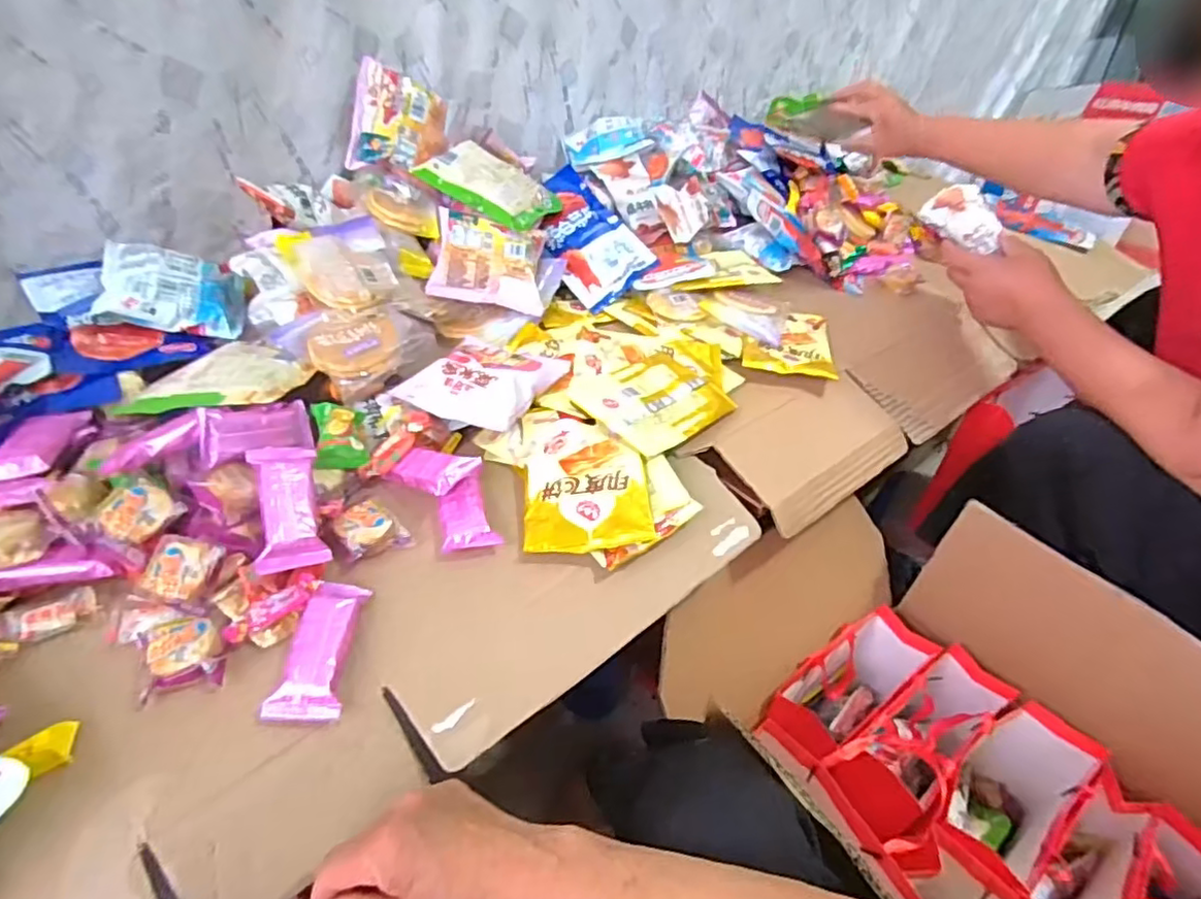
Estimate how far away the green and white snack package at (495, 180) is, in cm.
74.1
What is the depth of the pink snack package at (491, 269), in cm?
69.1
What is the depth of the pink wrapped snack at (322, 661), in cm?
42.9
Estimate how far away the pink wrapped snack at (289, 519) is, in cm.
46.8
